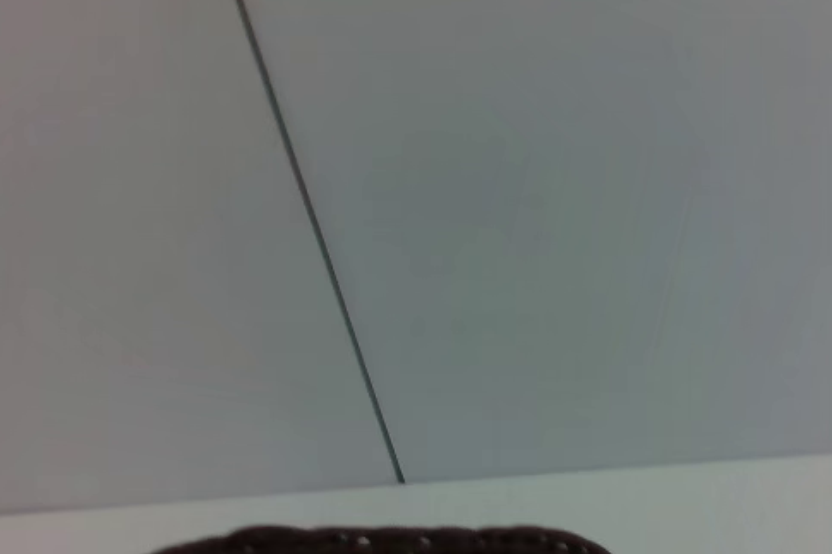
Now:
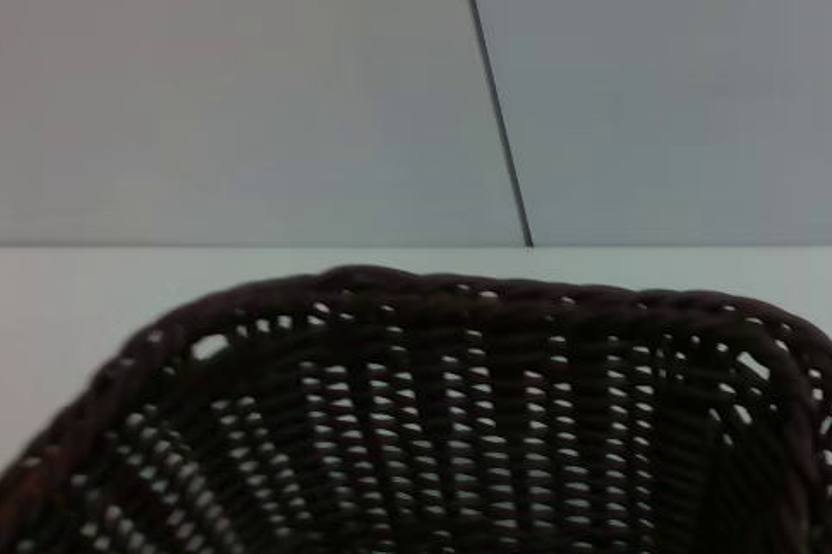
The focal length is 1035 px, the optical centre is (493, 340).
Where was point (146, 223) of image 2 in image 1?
[52, 490]
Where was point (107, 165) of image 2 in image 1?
[17, 442]
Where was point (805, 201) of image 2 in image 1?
[621, 432]
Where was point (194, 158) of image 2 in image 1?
[99, 431]
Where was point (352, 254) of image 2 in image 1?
[248, 507]
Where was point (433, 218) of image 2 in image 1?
[316, 466]
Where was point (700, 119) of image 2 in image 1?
[529, 375]
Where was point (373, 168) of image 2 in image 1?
[261, 428]
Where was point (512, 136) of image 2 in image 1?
[379, 396]
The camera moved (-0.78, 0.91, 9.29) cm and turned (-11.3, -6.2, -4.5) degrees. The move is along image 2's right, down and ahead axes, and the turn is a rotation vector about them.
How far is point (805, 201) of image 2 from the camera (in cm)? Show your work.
Same point in image 1: (621, 432)
Lens distortion: small
Corrected for the turn = (621, 432) rotated by (11.3, 6.2, 4.5) degrees = (737, 241)
Shift in x = 737 - 805 = -68 px
Pixels from centre = 737 - 493 = 244 px
Depth = (focal length · move right - pixels from centre · move ahead) / shift = (1035 · (-0.78) - 244 · 9.29) / (-68) = (-807.3 - 2266.76) / (-68) = -3074.06 / (-68) = 45.2 cm
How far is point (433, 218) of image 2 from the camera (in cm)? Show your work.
Same point in image 1: (316, 466)
Lens distortion: small
Corrected for the turn = (316, 466) rotated by (11.3, 6.2, 4.5) degrees = (429, 251)
Shift in y = 251 - 218 = 33 px
Pixels from centre = 251 - 340 = -89 px
Depth = (focal length · move down - pixels from centre · move ahead) / shift = (1035 · 0.91 - (-89) · 9.29) / 33 = (941.85 - (-826.81)) / 33 = 1768.66 / 33 = 53.6 cm
